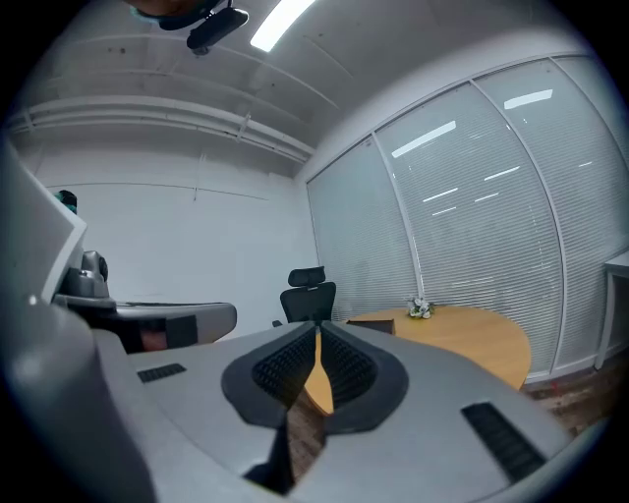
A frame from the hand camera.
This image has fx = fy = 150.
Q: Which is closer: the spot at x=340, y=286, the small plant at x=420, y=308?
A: The small plant at x=420, y=308
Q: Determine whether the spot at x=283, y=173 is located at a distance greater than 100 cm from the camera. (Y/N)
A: Y
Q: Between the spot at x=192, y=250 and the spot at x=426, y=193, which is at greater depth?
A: The spot at x=192, y=250
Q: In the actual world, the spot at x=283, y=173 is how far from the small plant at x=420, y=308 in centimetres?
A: 223 cm
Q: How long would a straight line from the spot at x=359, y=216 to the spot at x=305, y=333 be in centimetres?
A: 134 cm
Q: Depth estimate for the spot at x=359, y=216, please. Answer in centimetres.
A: 132 cm
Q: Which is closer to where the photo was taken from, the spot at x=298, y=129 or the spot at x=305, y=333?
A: The spot at x=305, y=333
